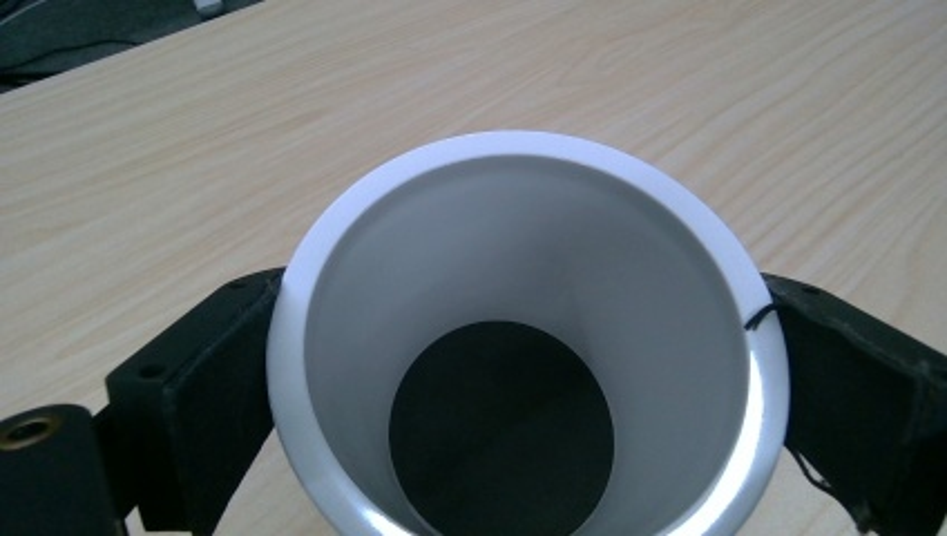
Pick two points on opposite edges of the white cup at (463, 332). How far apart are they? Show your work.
Actual span ~ 8.6 cm
Endpoints: (271, 332), (780, 332)
Span in the image = 780 - 271 = 509 px
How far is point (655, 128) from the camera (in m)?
0.238
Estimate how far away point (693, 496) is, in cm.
7.3
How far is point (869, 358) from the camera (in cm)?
6.6
